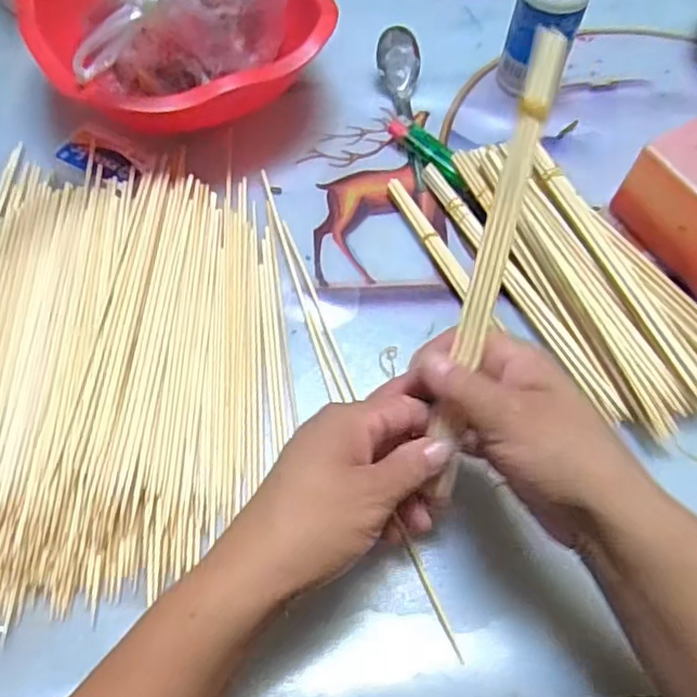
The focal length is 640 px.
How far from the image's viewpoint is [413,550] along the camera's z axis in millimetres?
389

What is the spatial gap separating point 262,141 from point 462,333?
30.0 centimetres

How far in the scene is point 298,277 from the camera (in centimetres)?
48.3

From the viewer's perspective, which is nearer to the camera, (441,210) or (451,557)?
(451,557)

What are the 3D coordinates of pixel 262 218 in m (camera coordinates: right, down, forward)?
(-0.069, -0.104, 0.507)

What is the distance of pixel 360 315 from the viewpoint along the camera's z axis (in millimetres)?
471

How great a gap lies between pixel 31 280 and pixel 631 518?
1.339ft

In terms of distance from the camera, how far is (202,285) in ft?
1.53

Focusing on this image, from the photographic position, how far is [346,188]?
53.4cm

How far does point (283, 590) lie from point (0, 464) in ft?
0.72

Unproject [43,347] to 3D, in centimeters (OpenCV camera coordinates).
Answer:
(-20.4, 0.0, 42.4)

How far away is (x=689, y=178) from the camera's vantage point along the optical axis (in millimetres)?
449

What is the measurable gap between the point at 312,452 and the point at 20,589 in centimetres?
20.6

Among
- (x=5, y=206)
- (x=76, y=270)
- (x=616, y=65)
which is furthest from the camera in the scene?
(x=616, y=65)

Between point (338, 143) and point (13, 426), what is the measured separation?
0.34 m

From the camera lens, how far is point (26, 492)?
14.96 inches

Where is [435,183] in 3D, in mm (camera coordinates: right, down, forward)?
(71, -135, 522)

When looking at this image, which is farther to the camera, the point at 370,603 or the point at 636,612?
the point at 370,603

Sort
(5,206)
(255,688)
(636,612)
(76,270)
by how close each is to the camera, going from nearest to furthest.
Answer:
(636,612) → (255,688) → (76,270) → (5,206)

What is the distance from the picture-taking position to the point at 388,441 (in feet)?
1.07

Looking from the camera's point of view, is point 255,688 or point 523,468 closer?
point 523,468

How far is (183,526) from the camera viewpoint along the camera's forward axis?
0.39 m

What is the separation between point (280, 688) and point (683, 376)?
1.046 feet
